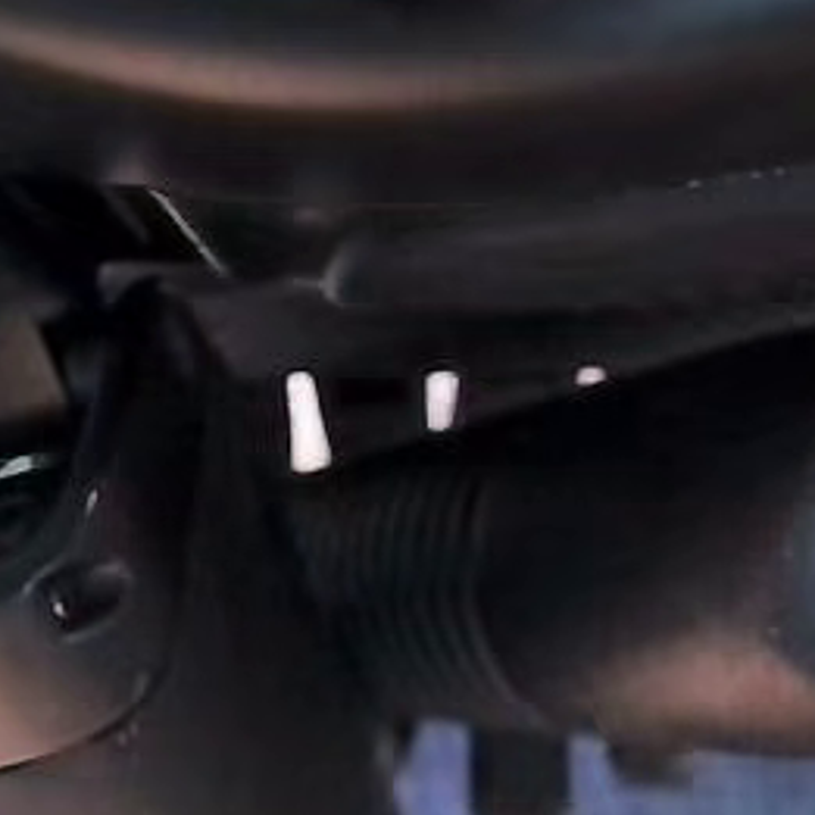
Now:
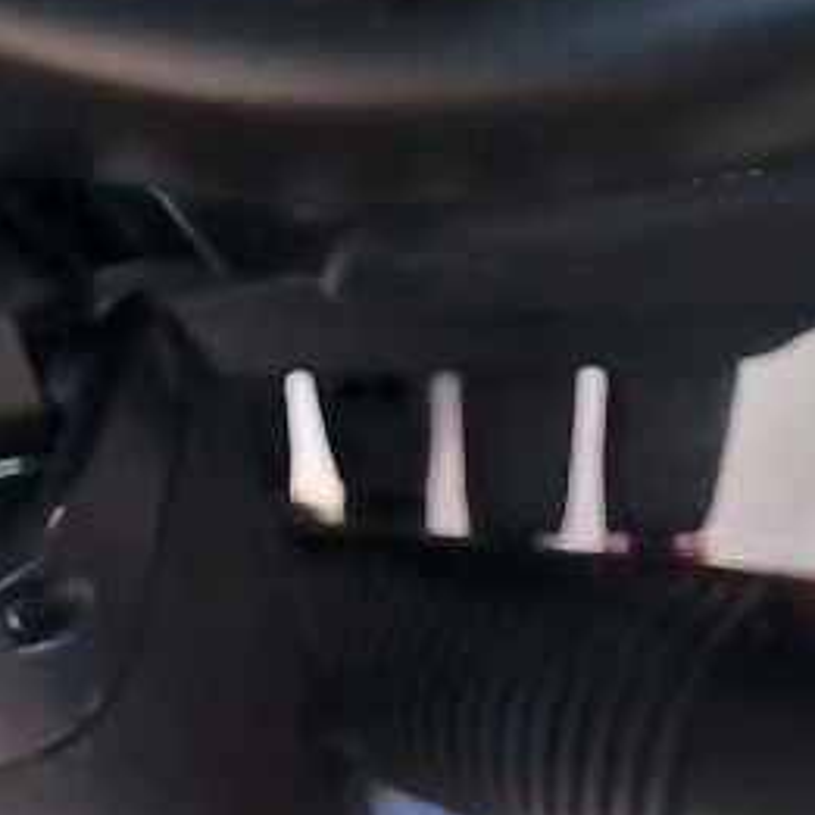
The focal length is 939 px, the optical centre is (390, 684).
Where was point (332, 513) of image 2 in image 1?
hidden
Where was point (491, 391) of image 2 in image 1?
on the gripper
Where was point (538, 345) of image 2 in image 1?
on the gripper
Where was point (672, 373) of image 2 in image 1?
on the gripper
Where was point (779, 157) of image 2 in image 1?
on the gripper
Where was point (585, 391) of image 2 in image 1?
hidden
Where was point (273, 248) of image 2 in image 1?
on the gripper
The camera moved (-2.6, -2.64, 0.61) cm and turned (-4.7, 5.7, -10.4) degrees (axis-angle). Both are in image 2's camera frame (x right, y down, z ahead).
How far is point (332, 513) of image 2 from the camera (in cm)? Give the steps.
In image 1: hidden, so can't triangulate
Depth by eye ≈ 11.3 cm
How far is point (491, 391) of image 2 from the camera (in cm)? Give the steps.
In image 1: it moves with the camera, so can't triangulate
Depth by eye ≈ 10.2 cm
